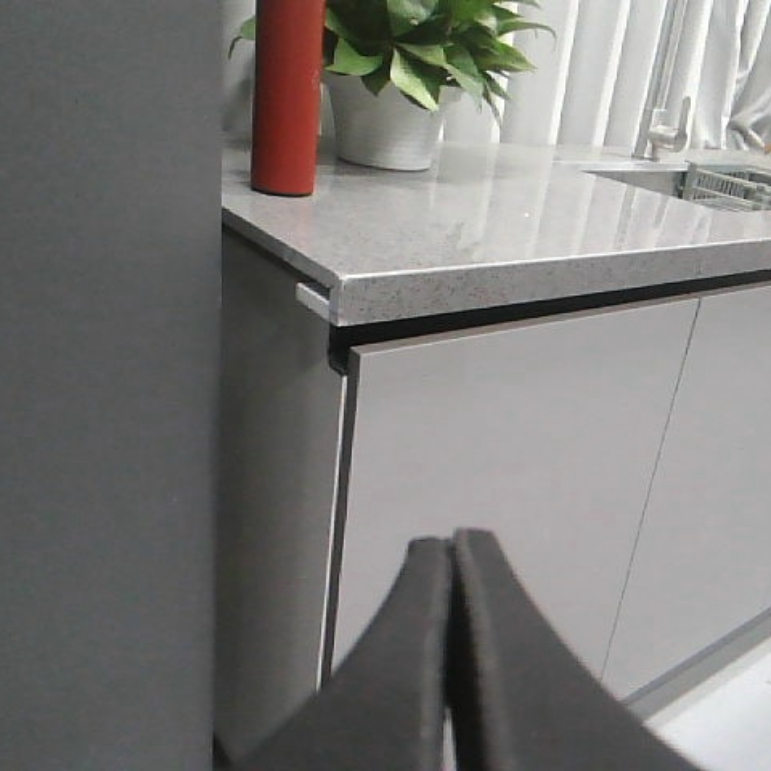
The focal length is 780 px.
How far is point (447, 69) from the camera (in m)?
0.943
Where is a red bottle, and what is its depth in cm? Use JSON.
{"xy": [289, 137], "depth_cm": 80.3}
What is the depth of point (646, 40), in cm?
159.1
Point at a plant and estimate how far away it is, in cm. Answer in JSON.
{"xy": [424, 47], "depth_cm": 92.6}
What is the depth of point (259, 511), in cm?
81.5
